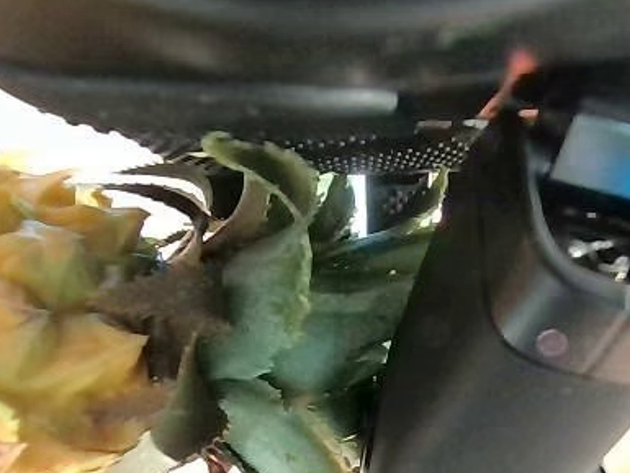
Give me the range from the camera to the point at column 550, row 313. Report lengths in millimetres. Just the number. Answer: 48
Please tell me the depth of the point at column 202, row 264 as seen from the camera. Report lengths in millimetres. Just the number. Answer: 83
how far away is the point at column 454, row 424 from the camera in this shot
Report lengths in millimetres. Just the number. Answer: 61
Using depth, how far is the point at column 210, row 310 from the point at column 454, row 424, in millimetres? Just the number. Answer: 42
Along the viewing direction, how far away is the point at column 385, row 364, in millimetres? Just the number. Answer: 74
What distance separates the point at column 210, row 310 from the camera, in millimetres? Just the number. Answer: 80
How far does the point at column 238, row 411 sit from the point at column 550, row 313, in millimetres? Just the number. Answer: 54
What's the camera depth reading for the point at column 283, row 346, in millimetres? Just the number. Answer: 78
